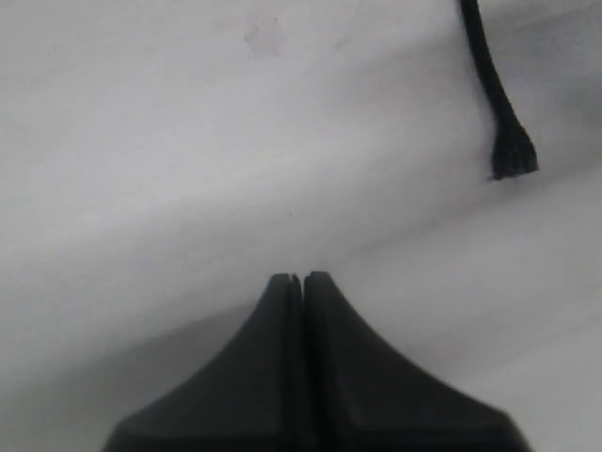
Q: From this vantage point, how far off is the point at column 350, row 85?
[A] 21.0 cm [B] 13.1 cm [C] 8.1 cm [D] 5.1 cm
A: [A] 21.0 cm
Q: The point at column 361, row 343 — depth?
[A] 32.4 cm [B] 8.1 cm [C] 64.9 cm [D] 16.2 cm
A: [B] 8.1 cm
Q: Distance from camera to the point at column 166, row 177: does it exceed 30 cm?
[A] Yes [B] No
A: [B] No
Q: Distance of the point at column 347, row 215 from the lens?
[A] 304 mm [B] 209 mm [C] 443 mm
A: [B] 209 mm
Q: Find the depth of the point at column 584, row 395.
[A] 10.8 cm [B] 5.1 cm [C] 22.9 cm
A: [C] 22.9 cm
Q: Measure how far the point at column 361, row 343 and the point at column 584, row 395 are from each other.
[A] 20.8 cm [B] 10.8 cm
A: [A] 20.8 cm
